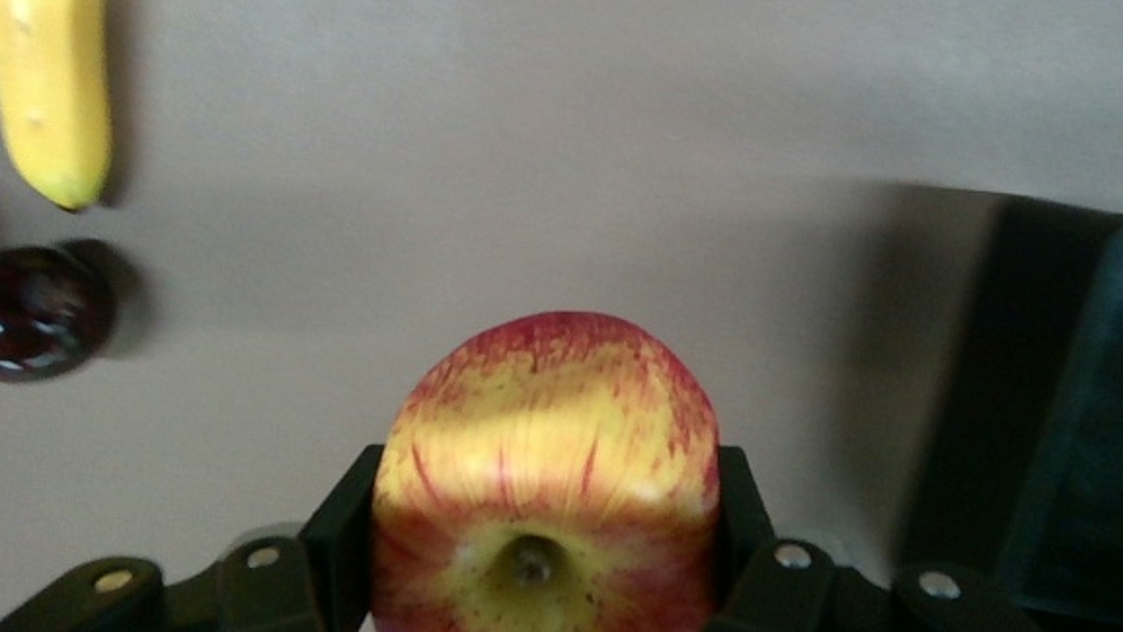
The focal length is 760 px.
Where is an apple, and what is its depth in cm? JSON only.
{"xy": [548, 492], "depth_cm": 12.0}
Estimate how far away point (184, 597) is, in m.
0.110
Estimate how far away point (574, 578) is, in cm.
12.6
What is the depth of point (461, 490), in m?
0.122
